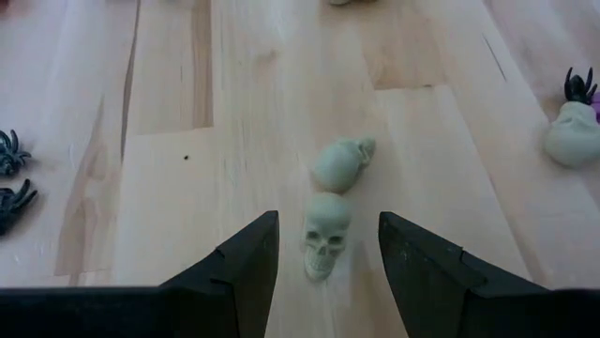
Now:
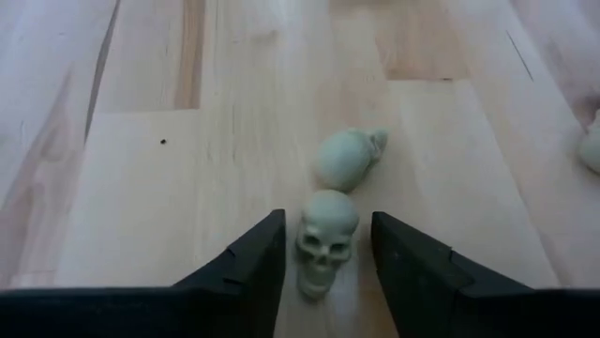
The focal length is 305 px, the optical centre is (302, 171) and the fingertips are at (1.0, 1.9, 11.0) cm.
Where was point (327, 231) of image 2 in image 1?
[325, 226]
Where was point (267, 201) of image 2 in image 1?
[276, 204]
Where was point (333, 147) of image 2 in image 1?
[328, 157]
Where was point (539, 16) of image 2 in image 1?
[513, 17]
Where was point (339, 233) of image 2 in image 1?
[335, 227]
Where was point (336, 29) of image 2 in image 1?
[328, 44]
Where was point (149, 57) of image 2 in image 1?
[167, 83]
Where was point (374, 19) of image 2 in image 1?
[361, 32]
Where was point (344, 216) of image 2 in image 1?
[339, 214]
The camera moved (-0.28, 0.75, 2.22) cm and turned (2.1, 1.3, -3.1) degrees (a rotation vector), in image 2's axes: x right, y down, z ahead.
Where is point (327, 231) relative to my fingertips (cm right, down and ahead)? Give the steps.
In image 1: (325, 226)
Lens distortion: small
Corrected for the turn = (325, 226) rotated by (-2.1, -1.3, 3.1) degrees = (315, 239)
Parallax in x = 315 − 327 = -12 px
Pixels from centre = 315 − 302 = 13 px
Depth = (focal length × move right − pixels from centre × move ahead) / parallax = (305 × (-0.28) − 13 × 2.22) / (-12) = (-85.4 − 28.86) / (-12) = -114.26 / (-12) = 9.5 cm
Right of the camera = (x − centre x) × depth / focal length = (327 − 302) × 9.5 / 305 = 0.8 cm
Down from the camera = (y − centre y) × depth / focal length = (231 − 171) × 9.5 / 305 = 1.9 cm
Offset = (right, down, depth) − fingertips = (0.8, 1.9, 9.5) − (1.0, 1.9, 11.0) = (-0.2, 0.0, -1.5) cm
Would the fingertips close on that exact spot? yes
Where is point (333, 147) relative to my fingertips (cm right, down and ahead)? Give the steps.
In image 1: (328, 157)
Lens distortion: small
Corrected for the turn = (328, 157) rotated by (-2.1, -1.3, 3.1) degrees = (321, 169)
Parallax in y = 169 − 147 = 22 px
Pixels from centre = 169 − 171 = -2 px
Depth = (focal length × move down − pixels from centre × move ahead) / parallax = (305 × 0.75 − (-2) × 2.22) / 22 = (228.75 − (-4.44)) / 22 = 233.19 / 22 = 10.6 cm
Right of the camera = (x − centre x) × depth / focal length = (333 − 302) × 10.6 / 305 = 1.1 cm
Down from the camera = (y − centre y) × depth / focal length = (147 − 171) × 10.6 / 305 = -0.8 cm
Offset = (right, down, depth) − fingertips = (1.1, -0.8, 10.6) − (1.0, 1.9, 11.0) = (0.1, -2.7, -0.4) cm
Would the fingertips close on that exact spot? no
